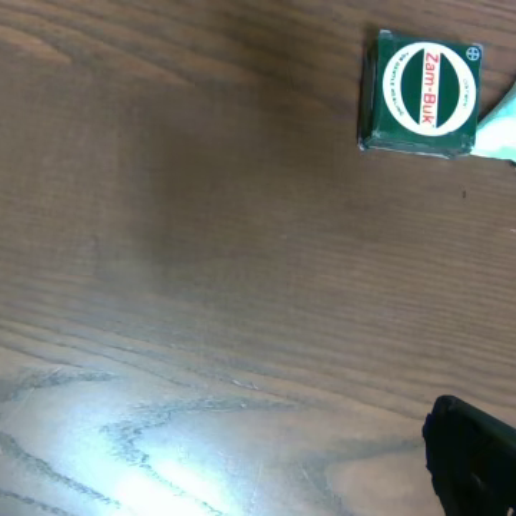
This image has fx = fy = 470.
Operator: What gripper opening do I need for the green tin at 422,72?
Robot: Around 2.5 inches
